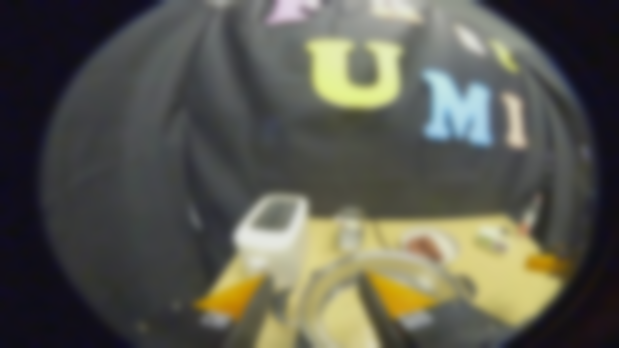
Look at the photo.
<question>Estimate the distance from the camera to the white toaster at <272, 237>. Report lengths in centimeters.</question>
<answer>32.5</answer>
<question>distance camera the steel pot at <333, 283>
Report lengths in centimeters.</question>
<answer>29.2</answer>
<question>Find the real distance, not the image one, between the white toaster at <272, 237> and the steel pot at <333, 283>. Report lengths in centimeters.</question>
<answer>15.5</answer>
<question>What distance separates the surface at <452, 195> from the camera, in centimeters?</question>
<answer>62.9</answer>
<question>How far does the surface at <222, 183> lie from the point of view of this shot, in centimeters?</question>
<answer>75.0</answer>
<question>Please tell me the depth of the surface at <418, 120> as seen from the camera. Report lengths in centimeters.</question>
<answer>58.2</answer>
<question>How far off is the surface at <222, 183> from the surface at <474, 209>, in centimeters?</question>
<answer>118.1</answer>
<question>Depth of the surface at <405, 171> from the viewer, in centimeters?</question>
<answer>64.1</answer>
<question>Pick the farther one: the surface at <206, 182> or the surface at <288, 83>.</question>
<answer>surface at <206, 182></answer>
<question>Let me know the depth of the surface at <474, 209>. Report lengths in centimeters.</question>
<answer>62.1</answer>
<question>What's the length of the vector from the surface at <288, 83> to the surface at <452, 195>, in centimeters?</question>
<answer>84.0</answer>
